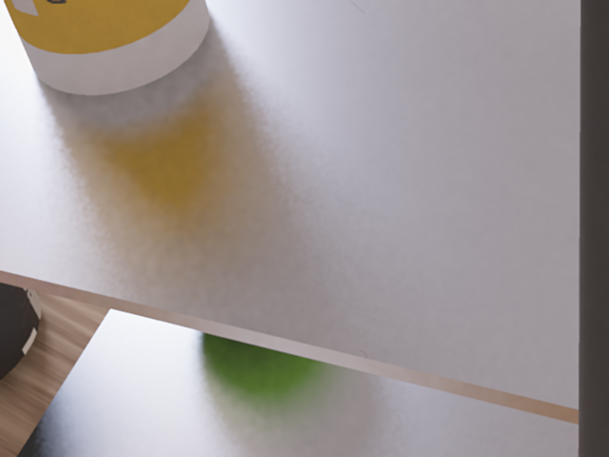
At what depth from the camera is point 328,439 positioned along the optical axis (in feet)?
1.396

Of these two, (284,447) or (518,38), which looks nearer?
(518,38)

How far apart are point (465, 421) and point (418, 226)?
0.160m

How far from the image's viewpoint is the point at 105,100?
1.095 feet

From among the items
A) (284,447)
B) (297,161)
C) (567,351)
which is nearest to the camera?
(567,351)

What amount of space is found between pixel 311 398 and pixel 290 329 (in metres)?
0.178

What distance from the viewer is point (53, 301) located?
0.502m

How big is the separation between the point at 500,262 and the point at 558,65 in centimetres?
7.0

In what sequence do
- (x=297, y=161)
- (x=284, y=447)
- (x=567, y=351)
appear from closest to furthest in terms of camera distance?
(x=567, y=351)
(x=297, y=161)
(x=284, y=447)

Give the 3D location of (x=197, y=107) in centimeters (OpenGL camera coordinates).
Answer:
(-3.0, 3.4, -32.5)

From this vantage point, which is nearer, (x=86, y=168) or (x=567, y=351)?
(x=567, y=351)

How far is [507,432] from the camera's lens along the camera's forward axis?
16.34 inches

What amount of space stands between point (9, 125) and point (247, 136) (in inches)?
2.82

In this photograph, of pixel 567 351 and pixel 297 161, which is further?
pixel 297 161

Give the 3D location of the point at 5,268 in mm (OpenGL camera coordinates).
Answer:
(-75, -10, -294)

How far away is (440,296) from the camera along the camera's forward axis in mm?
265

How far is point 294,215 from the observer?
0.290m

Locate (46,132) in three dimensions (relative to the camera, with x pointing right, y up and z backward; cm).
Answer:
(-7.2, 2.7, -32.8)

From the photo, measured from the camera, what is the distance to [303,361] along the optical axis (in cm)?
45.1

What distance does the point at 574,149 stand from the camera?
0.949 ft

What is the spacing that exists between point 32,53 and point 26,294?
163 millimetres

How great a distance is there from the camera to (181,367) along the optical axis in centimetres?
45.9

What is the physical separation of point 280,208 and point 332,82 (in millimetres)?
48
